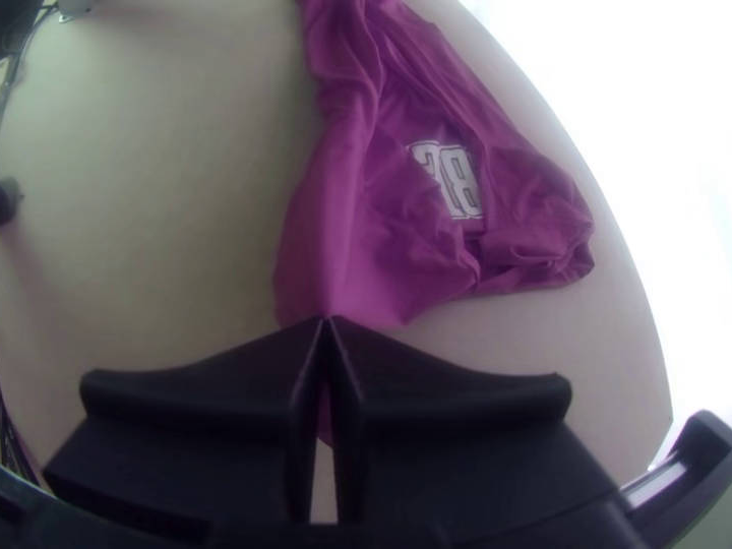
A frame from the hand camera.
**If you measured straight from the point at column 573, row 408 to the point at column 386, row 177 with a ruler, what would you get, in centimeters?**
31.0

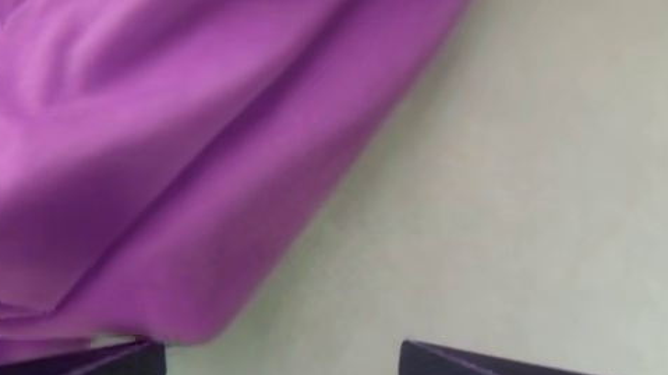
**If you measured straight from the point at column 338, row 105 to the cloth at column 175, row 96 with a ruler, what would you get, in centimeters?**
4.2

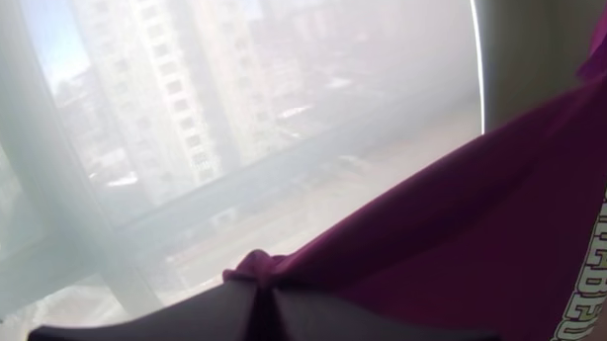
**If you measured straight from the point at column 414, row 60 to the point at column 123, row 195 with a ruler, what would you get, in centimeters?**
85.9

